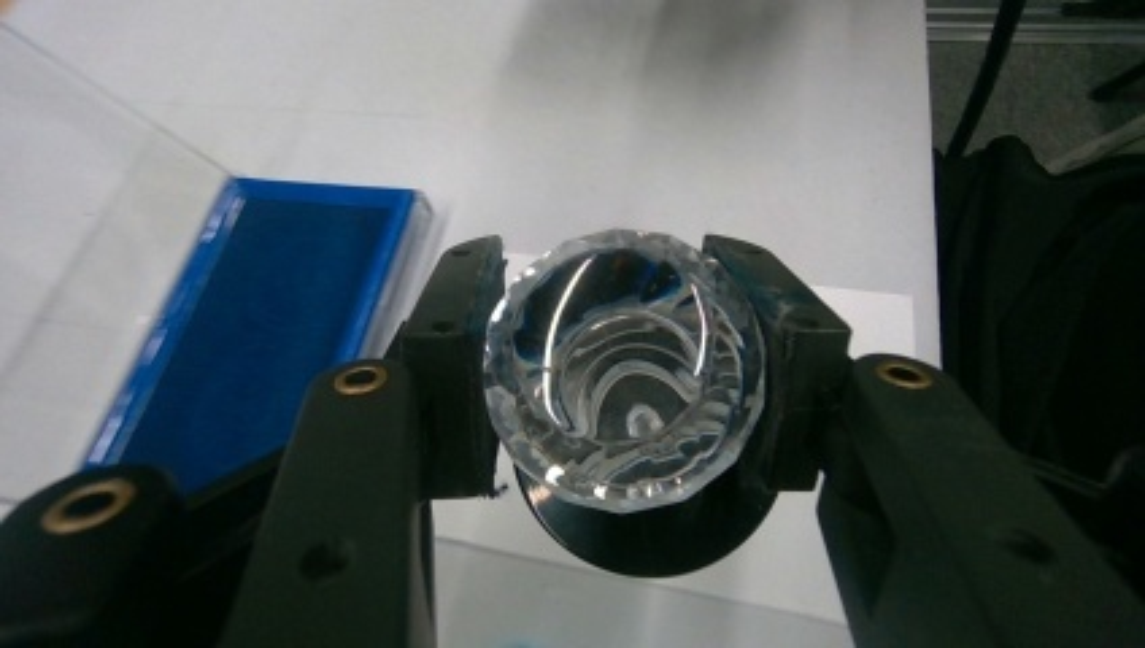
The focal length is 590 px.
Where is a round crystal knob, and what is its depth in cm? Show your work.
Pixel: (625, 341)
Edge pixels: (623, 230), (623, 511)
Apparent span = 511 − 230 = 281 px
Actual span ≈ 4.2 cm
Distance = focal length × actual span / apparent span = 590 × 4.2 / 281 = 8.8 cm
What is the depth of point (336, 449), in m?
0.065
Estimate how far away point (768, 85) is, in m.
0.243
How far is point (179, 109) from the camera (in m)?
0.288
